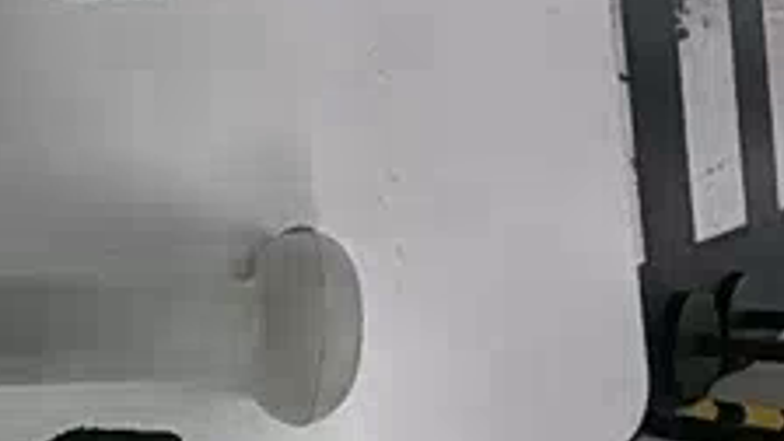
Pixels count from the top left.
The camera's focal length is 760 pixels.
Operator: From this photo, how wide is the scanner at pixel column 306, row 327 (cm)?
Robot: 3 centimeters
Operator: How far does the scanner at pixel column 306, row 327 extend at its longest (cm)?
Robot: 6 centimeters
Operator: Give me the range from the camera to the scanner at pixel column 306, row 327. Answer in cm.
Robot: 23 centimeters
